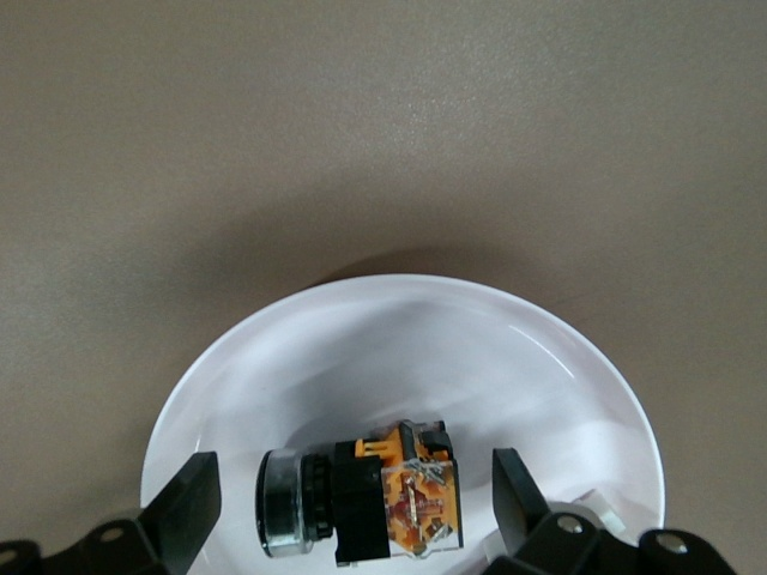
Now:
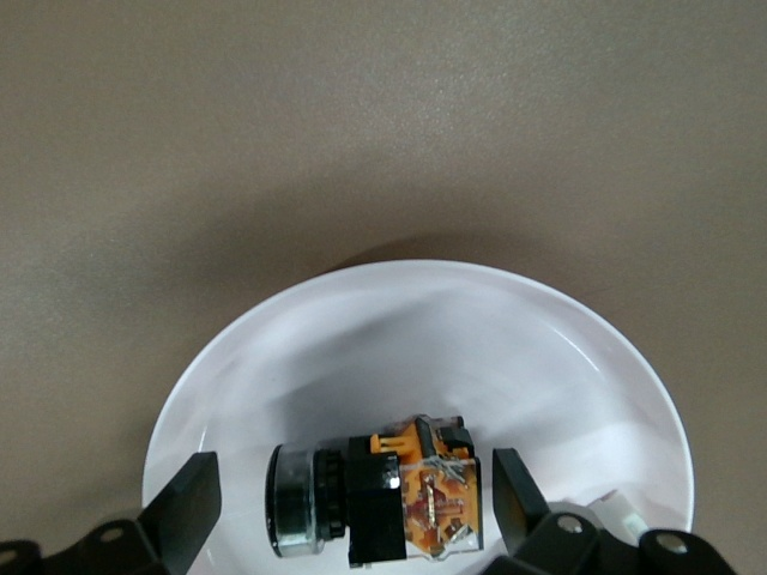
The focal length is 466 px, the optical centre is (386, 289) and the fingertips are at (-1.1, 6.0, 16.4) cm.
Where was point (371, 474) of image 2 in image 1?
[356, 477]
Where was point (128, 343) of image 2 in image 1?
[126, 356]
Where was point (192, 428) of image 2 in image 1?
[187, 435]
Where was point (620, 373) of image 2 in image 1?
[593, 378]
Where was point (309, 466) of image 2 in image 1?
[297, 470]
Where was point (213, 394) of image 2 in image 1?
[207, 403]
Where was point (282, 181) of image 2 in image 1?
[267, 201]
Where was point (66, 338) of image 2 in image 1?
[67, 352]
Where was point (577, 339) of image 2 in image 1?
[551, 347]
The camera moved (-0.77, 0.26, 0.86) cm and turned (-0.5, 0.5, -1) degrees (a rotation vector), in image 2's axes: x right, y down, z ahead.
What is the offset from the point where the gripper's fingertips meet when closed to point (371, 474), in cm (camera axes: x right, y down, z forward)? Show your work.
Match in image 1: (356, 477)
Lens distortion: small
Corrected for the turn = (356, 477) rotated by (0.5, -0.5, 1) degrees = (349, 472)
Disparity in x = 349 − 371 = -22 px
Pixels from centre = 349 − 386 = -37 px
Depth = (focal length × move right − pixels from centre × move ahead) ÷ disparity = (466 × (-0.77) − (-37) × 0.86) ÷ (-22) = (-358.82 − (-31.82)) ÷ (-22) = -327 ÷ (-22) = 14.9 cm
Right of the camera = (x − centre x) × depth ÷ focal length = (371 − 386) × 14.9 ÷ 466 = -0.5 cm
Down from the camera = (y − centre y) × depth ÷ focal length = (474 − 289) × 14.9 ÷ 466 = 5.9 cm
From the fingertips = (right, down, depth) − fingertips = (-0.5, 5.9, 14.9) − (-1.1, 6.0, 16.4) = (0.6, -0.1, -1.5) cm
Is that point where the fingertips would close? yes
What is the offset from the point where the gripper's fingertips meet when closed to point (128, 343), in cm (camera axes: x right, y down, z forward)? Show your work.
Match in image 1: (126, 356)
Lens distortion: small
Corrected for the turn = (126, 356) rotated by (0.5, -0.5, 1) degrees = (120, 348)
Disparity in x = 120 − 128 = -8 px, too small to triangulate
Depth by eye ≈ 16.2 cm
Right of the camera = (x − centre x) × depth ÷ focal length = (128 − 386) × 16.2 ÷ 466 = -9.0 cm
Down from the camera = (y − centre y) × depth ÷ focal length = (343 − 289) × 16.2 ÷ 466 = 1.9 cm
From the fingertips = (right, down, depth) − fingertips = (-9.0, 1.9, 16.2) − (-1.1, 6.0, 16.4) = (-7.9, -4.1, -0.2) cm
Is that point where the fingertips would close? no
